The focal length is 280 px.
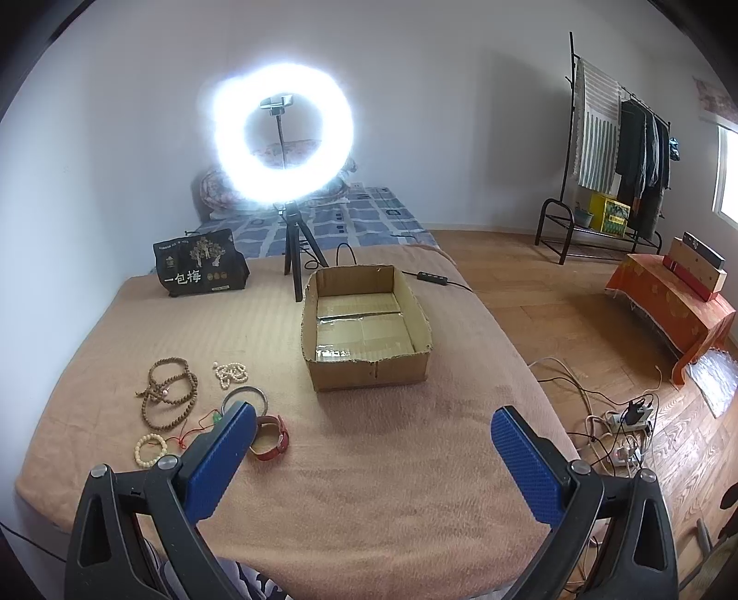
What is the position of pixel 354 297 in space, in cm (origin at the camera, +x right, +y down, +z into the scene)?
(-3.4, -4.5, 56.3)

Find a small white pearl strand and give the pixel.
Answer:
(231, 372)

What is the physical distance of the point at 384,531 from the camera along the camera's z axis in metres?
0.231

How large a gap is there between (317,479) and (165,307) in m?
0.560

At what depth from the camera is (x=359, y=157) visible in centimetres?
155.4

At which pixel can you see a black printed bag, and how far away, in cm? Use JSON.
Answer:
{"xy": [201, 263], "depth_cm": 56.9}

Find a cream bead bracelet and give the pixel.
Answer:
(150, 448)

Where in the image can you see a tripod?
[282,148]

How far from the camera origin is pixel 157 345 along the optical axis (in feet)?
1.475

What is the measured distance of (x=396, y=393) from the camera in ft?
1.249

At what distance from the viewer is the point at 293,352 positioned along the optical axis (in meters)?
0.448

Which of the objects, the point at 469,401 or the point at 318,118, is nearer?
the point at 469,401

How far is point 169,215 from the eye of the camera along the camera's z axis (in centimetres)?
88.2

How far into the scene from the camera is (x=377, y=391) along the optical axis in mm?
384

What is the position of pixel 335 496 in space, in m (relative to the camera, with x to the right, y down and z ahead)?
(-0.039, 0.191, 0.263)

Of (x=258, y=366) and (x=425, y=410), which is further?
(x=258, y=366)

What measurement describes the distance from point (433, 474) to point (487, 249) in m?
1.632

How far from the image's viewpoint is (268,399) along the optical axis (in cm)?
36.8

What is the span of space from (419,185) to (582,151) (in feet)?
3.836

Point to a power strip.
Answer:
[623, 425]

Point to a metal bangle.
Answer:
(245, 397)

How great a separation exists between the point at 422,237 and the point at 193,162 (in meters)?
1.146

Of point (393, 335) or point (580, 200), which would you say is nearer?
point (393, 335)
